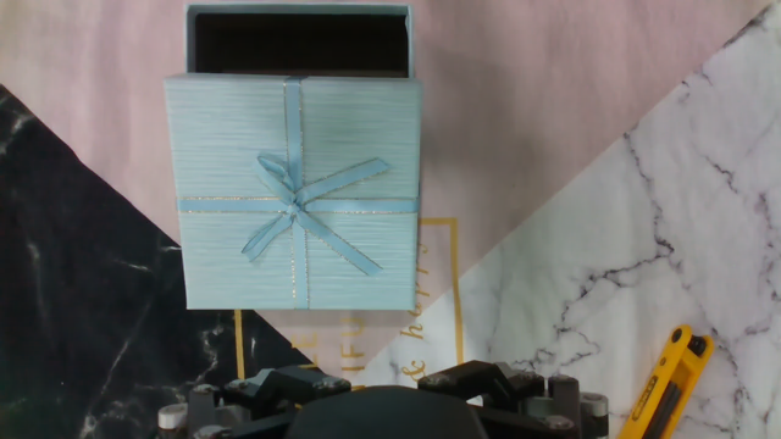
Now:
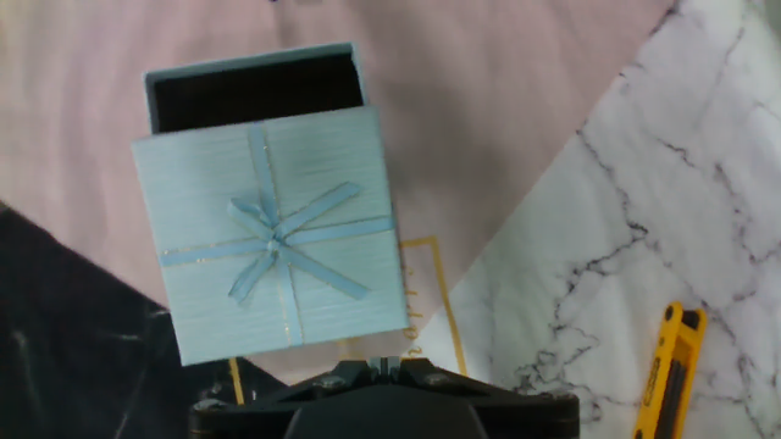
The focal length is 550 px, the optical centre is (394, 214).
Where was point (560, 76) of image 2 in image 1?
[619, 72]
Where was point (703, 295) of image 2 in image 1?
[715, 323]
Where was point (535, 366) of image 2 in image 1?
[531, 362]
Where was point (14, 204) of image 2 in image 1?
[39, 114]
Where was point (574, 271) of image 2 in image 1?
[590, 277]
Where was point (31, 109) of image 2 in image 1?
[66, 18]
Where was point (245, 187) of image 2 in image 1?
[273, 145]
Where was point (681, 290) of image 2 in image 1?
[694, 314]
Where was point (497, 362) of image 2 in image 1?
[495, 353]
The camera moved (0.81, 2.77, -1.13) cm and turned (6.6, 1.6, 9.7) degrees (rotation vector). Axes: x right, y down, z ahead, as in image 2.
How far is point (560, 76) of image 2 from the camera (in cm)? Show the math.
Match in image 1: (619, 72)
Lens distortion: small
Corrected for the turn = (619, 72) rotated by (-6.6, -1.6, -9.7) degrees = (575, 106)
Shift in y = 106 - 76 = 30 px
Pixels from centre = 106 - 214 = -108 px
Depth = (focal length * move down - pixels from centre * move ahead) / shift = (550 * 2.77 - (-108) * (-1.13)) / 30 = (1523.5 - 122.04) / 30 = 1401.46 / 30 = 46.7 cm
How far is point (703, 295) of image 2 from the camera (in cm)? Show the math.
Match in image 1: (715, 323)
Lens distortion: small
Corrected for the turn = (715, 323) rotated by (-6.6, -1.6, -9.7) degrees = (721, 332)
Shift in y = 332 - 295 = 37 px
Pixels from centre = 332 - 214 = 118 px
Depth = (focal length * move down - pixels from centre * move ahead) / shift = (550 * 2.77 - 118 * (-1.13)) / 37 = (1523.5 - (-133.34)) / 37 = 1656.84 / 37 = 44.8 cm
